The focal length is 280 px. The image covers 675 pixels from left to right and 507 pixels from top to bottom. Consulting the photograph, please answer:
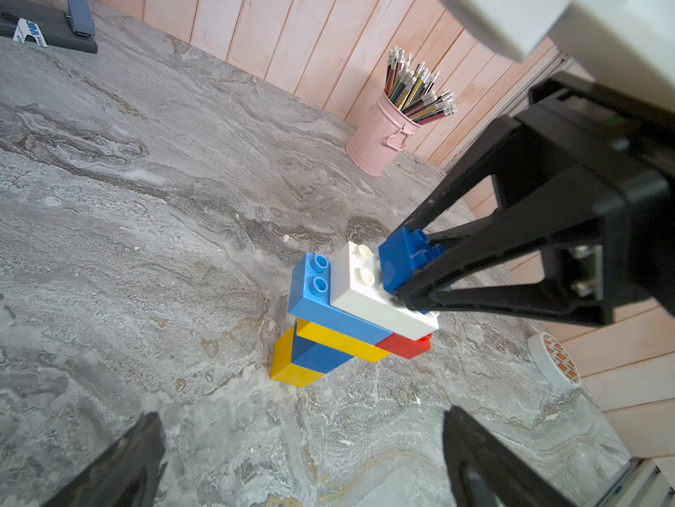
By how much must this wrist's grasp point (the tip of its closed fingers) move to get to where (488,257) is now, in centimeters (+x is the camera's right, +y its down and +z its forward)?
(6.6, -5.1, 1.8)

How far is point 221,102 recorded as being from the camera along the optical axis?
0.41m

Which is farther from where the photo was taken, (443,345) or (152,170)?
(443,345)

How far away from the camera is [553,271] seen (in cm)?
11.7

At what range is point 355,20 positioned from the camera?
1.733ft

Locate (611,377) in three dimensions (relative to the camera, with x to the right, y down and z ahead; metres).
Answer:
(0.512, 0.220, 0.601)

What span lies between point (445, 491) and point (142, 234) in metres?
0.34

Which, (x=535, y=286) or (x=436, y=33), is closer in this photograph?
(x=535, y=286)

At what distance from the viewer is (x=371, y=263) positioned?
5.74 inches

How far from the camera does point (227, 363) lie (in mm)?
212

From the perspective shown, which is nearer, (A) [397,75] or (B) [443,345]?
(B) [443,345]

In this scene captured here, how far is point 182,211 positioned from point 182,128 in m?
0.13

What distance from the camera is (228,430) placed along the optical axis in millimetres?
189

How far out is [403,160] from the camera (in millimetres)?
691

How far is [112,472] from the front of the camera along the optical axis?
0.06 meters

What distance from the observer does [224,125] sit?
0.38 m

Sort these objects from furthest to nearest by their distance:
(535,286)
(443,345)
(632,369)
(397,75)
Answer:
1. (632,369)
2. (397,75)
3. (443,345)
4. (535,286)

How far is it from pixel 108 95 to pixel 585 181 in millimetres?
408

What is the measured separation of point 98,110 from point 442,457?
0.48 meters

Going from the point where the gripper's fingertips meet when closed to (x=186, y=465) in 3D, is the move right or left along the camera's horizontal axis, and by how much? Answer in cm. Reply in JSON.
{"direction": "left", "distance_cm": 8.3}

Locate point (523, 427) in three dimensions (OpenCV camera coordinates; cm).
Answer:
(23.4, 20.9, 39.1)

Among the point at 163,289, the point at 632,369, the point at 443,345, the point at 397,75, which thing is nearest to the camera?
the point at 163,289

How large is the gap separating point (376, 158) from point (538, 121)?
1.407ft

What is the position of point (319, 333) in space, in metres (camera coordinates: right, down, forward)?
(-0.011, 0.042, 0.158)

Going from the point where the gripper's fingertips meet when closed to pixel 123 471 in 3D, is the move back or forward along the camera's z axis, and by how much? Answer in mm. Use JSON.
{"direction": "back", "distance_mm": 30}

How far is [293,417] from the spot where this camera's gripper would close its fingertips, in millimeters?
148

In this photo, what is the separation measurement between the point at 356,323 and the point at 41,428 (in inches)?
7.09
